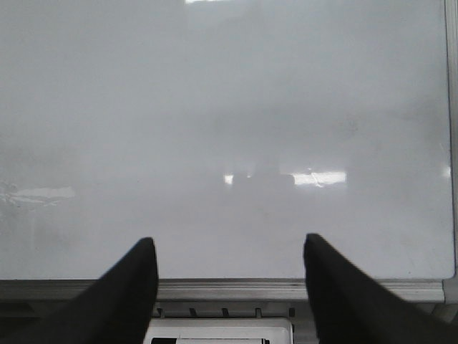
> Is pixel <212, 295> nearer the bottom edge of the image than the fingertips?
yes
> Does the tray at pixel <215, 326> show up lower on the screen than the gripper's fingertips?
yes
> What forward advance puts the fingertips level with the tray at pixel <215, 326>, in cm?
24.1cm
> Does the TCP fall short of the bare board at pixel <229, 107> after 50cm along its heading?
no
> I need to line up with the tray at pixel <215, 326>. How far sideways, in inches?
0.7in left
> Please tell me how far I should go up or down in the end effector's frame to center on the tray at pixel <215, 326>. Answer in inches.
10.7in down
